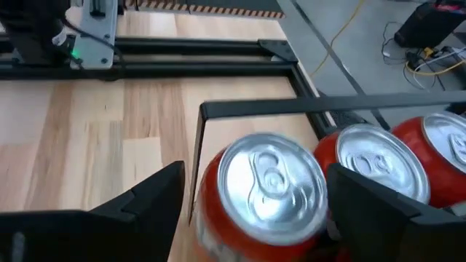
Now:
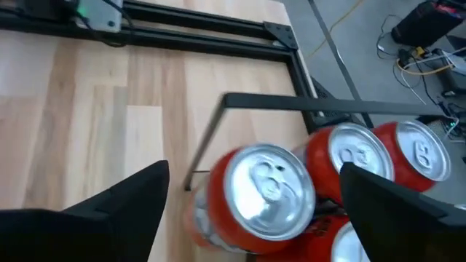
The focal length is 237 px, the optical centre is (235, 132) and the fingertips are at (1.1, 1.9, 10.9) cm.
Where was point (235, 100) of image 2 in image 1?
[218, 109]
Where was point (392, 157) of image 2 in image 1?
[421, 158]
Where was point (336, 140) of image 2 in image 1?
[346, 147]
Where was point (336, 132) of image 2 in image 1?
[344, 137]
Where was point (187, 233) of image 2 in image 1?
out of view
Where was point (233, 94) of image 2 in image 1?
[215, 103]
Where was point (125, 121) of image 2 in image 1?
[122, 157]
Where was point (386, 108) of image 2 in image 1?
[403, 100]
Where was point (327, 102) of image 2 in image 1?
[330, 102]
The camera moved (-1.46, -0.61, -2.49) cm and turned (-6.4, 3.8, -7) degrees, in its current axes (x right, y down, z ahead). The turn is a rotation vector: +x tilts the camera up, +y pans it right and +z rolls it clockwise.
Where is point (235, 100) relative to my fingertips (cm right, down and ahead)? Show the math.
Same point in image 1: (218, 109)
Lens distortion: small
Corrected for the turn = (218, 109) rotated by (6.4, -3.8, 7) degrees = (206, 79)
Parallax in x = 206 − 235 = -29 px
Pixels from centre = 206 − 235 = -29 px
Depth = (focal length × move right − pixels from centre × move ahead) / parallax = (237 × (-1.46) − (-29) × (-2.49)) / (-29) = (-346.02 − 72.21) / (-29) = -418.23 / (-29) = 14.4 cm
Right of the camera = (x − centre x) × depth / focal length = (235 − 235) × 14.4 / 237 = 0.0 cm
Down from the camera = (y − centre y) × depth / focal length = (100 − 132) × 14.4 / 237 = -1.9 cm
From the fingertips = (right, down, depth) − fingertips = (0.0, -1.9, 14.4) − (1.1, 1.9, 10.9) = (-1.1, -3.8, 3.5) cm
Would closing now pinch that exact spot? no
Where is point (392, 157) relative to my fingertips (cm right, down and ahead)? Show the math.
Same point in image 1: (421, 158)
Lens distortion: small
Corrected for the turn = (421, 158) rotated by (6.4, -3.8, 7) degrees = (392, 151)
Parallax in y = 151 − 157 = -6 px, too small to triangulate
Depth by eye ≈ 18.3 cm
Right of the camera ≈ 12.3 cm
Down from the camera ≈ 2.0 cm
From the fingertips = (right, down, depth) − fingertips = (12.3, 2.0, 18.3) − (1.1, 1.9, 10.9) = (11.2, 0.1, 7.4) cm
Would closing now pinch that exact spot? no
